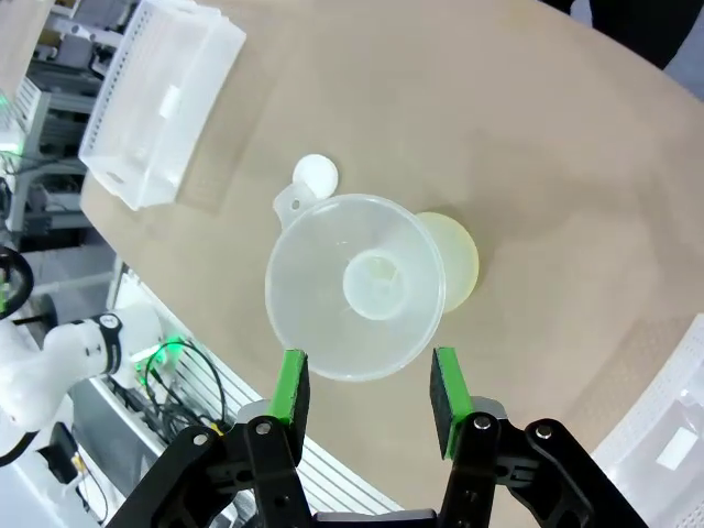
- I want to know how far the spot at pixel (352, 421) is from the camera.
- ~0.458m.
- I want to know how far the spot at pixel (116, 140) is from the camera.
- ~0.561m.
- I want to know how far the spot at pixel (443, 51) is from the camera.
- ~0.373m.
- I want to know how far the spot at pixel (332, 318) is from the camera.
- ~0.245m.
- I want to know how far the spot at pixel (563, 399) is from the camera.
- ~0.362m.
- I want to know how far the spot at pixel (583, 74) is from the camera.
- ~0.321m.
